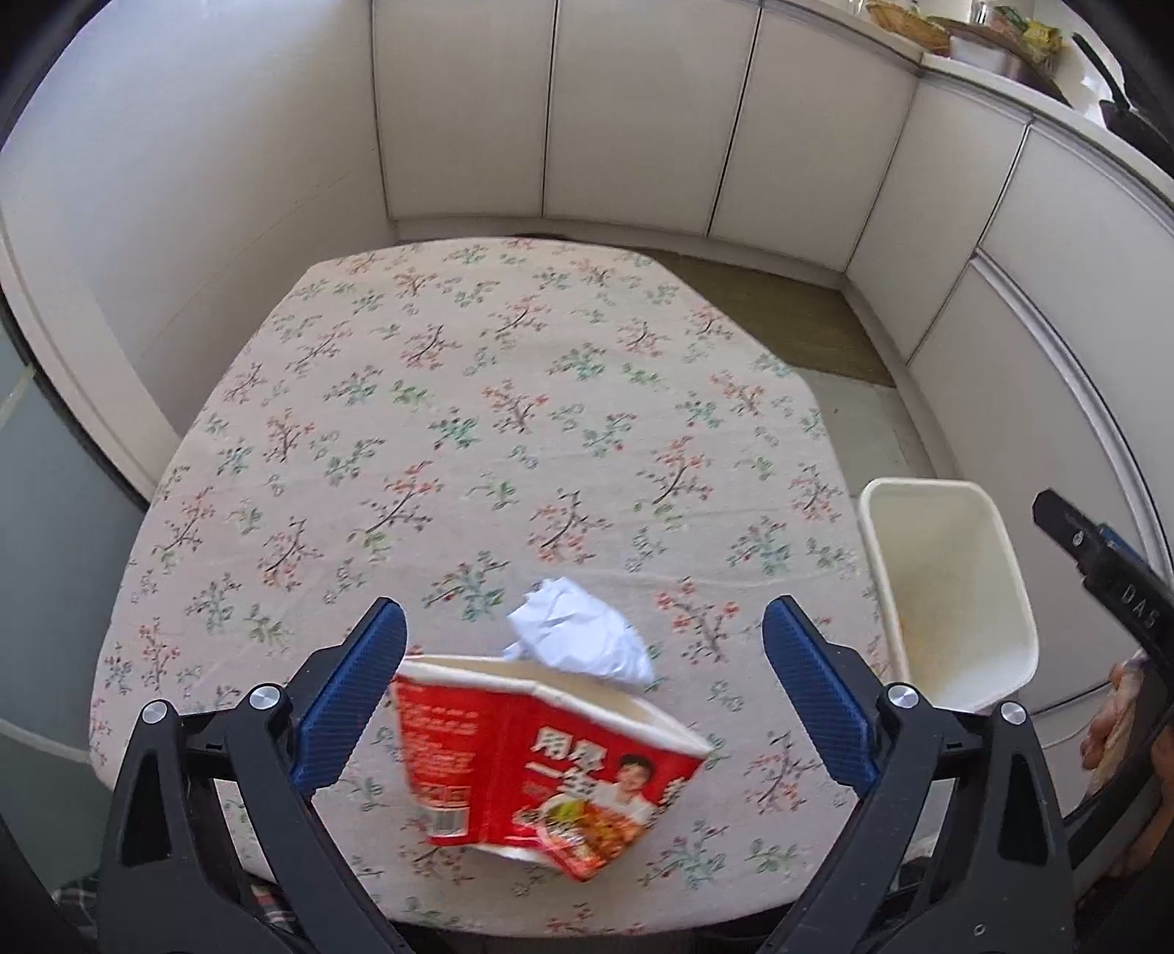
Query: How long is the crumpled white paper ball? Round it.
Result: Approximately 0.07 m.
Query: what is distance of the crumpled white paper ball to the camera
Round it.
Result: Approximately 0.20 m.
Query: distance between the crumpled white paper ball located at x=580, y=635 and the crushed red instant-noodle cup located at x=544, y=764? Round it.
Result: It's about 0.07 m.
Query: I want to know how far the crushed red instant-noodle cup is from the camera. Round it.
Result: Close to 0.18 m.
